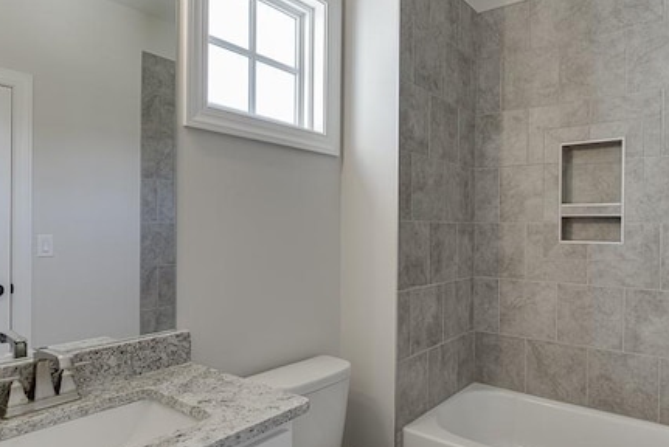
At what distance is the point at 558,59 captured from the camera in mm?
2193

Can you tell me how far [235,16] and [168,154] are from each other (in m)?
0.69

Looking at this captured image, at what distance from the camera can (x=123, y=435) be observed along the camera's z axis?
3.96 feet

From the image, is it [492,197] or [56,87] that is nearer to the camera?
[56,87]

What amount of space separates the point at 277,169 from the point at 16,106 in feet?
2.81

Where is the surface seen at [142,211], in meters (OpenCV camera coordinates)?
(-0.57, -0.03, 1.44)

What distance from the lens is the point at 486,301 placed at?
242 cm

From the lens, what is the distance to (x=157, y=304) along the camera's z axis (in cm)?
147

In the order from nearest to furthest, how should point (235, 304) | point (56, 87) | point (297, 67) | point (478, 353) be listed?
point (56, 87) < point (235, 304) < point (297, 67) < point (478, 353)

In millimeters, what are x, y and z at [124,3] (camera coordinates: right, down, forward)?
(-599, -634, 1392)

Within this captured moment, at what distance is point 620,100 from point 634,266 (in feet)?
2.53

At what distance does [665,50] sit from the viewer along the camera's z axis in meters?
1.90

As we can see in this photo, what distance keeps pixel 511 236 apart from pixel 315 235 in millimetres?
1063

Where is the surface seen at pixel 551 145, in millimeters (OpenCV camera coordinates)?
(1095, -393, 2210)

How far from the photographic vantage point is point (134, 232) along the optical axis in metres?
1.42

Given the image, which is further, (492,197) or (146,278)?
(492,197)

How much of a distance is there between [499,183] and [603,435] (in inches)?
50.9

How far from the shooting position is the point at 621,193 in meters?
2.01

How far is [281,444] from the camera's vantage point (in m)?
1.11

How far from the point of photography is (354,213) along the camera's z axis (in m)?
2.09

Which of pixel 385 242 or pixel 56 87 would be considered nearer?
pixel 56 87

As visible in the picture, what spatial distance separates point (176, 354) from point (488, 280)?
1.63m

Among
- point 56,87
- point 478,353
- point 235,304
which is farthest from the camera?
point 478,353
